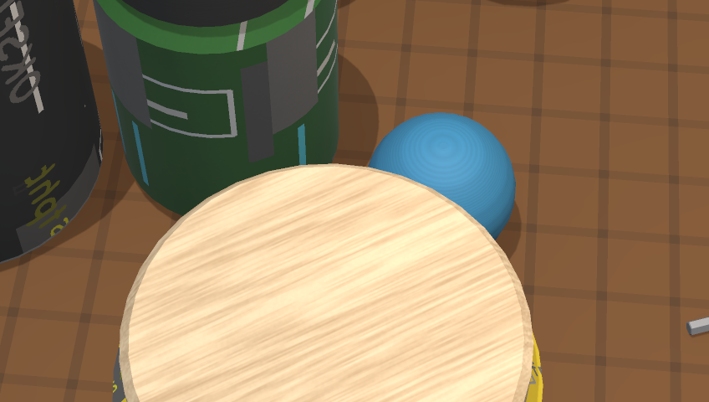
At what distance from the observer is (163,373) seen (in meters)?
0.320

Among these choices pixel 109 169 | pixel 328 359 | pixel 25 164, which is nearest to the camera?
pixel 328 359

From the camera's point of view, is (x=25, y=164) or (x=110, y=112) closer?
(x=25, y=164)

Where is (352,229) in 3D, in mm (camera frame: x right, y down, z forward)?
(0, 6, 338)

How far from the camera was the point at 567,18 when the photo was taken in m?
0.501

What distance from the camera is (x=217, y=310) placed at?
32.8 centimetres

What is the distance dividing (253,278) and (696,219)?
175 mm

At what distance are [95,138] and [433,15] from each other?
0.362ft

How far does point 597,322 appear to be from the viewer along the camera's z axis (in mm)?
447

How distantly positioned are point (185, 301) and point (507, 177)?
132 mm

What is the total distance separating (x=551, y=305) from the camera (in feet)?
1.476

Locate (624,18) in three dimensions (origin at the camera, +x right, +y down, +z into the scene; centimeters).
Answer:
(8.0, -5.4, 50.2)

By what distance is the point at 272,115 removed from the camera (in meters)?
0.419

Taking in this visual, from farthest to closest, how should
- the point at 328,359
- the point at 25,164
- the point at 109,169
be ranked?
the point at 109,169
the point at 25,164
the point at 328,359

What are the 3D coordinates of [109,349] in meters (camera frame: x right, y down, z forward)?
(-0.064, 0.039, 0.443)

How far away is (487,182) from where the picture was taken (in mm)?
429

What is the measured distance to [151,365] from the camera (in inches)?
12.66

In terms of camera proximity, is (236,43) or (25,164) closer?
(236,43)

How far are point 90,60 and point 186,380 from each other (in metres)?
0.194

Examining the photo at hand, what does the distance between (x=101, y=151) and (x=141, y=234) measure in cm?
2.6

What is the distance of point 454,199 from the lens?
0.426 m

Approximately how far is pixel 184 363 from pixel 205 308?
0.012 metres

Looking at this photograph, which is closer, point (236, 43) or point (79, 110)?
point (236, 43)
